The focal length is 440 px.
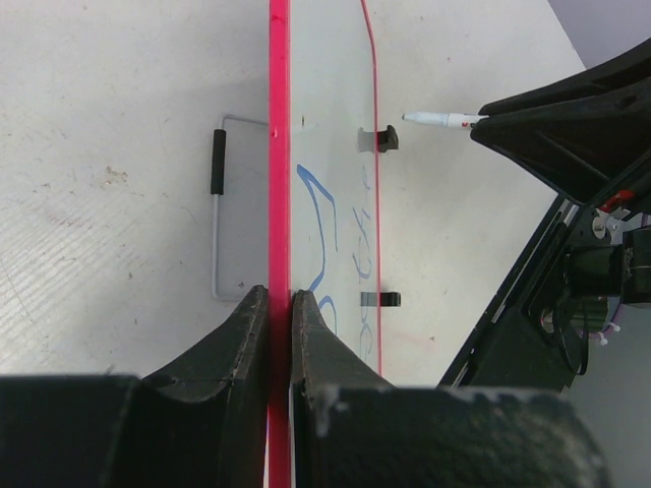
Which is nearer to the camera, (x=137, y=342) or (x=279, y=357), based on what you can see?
(x=279, y=357)

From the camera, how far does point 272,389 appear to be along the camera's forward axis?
0.118 m

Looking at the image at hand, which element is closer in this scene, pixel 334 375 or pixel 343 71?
pixel 334 375

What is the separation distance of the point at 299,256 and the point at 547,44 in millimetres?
602

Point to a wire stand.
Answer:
[218, 163]

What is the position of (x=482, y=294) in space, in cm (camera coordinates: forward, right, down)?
(49.7, 17.3, 5.6)

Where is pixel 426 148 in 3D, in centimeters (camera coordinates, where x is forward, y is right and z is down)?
(47.0, 10.5, -10.0)

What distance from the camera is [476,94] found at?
1.700ft

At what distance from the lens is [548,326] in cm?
54.4

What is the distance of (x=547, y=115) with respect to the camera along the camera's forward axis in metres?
0.246

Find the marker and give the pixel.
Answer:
(438,119)

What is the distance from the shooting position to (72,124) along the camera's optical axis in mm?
300

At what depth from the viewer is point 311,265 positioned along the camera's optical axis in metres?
0.168

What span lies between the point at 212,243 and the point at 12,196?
13.8cm

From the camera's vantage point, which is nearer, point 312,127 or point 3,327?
point 312,127

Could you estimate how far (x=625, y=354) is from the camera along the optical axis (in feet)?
2.064

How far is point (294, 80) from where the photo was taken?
150 millimetres

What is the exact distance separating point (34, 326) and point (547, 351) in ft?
1.754

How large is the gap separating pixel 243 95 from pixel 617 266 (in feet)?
1.452
